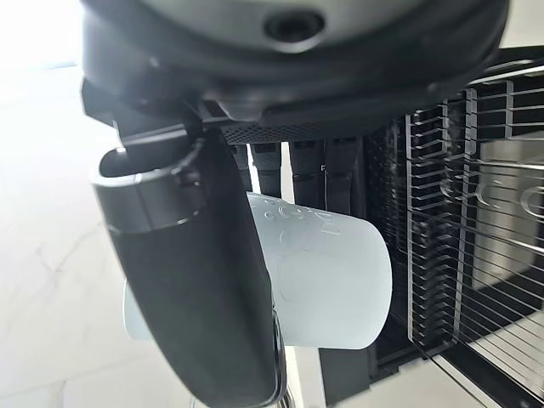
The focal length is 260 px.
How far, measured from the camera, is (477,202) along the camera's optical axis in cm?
45.6

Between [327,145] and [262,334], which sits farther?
[327,145]

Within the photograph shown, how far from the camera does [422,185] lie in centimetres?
42.2

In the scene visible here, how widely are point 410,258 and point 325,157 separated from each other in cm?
39.3

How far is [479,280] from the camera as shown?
19.79 inches

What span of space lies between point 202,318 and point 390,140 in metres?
0.400

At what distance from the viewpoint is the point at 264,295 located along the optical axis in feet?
0.263

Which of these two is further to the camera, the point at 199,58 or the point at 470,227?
the point at 470,227

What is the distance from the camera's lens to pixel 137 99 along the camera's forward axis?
0.052 m

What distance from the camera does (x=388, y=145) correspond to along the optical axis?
0.390m

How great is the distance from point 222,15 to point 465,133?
0.497 metres

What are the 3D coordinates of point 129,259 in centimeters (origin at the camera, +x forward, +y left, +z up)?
(6.0, 3.3, -1.1)

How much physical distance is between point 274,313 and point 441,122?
1.431 feet

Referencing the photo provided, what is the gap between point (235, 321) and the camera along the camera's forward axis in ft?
0.233

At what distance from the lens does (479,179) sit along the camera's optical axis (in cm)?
44.3

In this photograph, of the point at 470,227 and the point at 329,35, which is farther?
the point at 470,227

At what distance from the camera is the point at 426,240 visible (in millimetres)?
452

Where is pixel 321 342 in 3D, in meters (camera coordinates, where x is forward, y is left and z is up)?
(0.113, -0.022, -0.057)

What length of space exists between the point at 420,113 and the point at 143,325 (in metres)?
0.438

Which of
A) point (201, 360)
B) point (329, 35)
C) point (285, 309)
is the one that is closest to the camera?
point (329, 35)

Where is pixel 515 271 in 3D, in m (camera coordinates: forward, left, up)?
(0.519, -0.494, -0.121)

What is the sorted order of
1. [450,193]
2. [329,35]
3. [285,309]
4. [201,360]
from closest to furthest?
[329,35] → [201,360] → [285,309] → [450,193]

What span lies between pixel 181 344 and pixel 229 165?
0.168 ft
